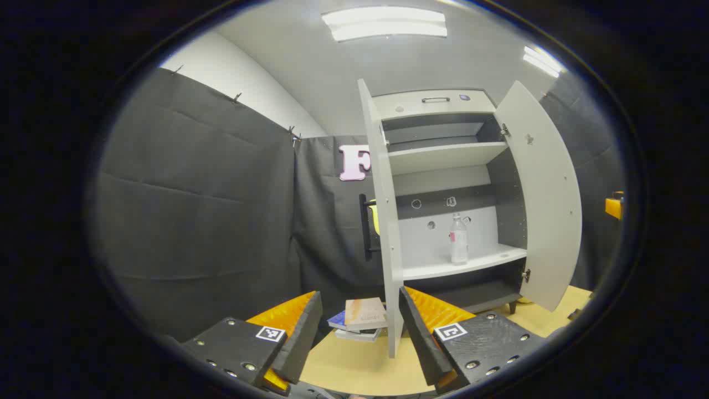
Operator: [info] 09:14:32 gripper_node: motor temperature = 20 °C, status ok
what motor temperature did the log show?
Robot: 20 °c
Operator: Estimate the camera's range to the point at pixel (x=360, y=320). Report lengths in metres. A rough figure will do.
Robot: 0.61 meters
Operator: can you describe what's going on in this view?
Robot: a two-jawed gripper with black and orange parts is facing a white and grey cabinet with its doors wide open. there's a clear bottle on one of the shelves, and a small stack of books sits to the left of the cabinet. dark curtains hang behind it all, with a pale letter f up on them.
Operator: Measure how far the point at pixel (x=360, y=320) and the bottle at pixel (x=458, y=239) are from each other. Report lengths in metres. A rough figure will do.
Robot: 0.56 meters
Operator: Judging from the image, how far is the spot at (x=351, y=190) from the spot at (x=283, y=150)? Report lengths in metres. A rough figure will do.
Robot: 0.63 meters
Operator: How far is the bottle at pixel (x=458, y=239) from where the picture was taken? Report lengths in metres. A rough figure will do.
Robot: 0.53 meters
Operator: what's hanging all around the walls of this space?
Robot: dark black curtains
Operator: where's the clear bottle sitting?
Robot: it's standing on a shelf inside the open cabinet.
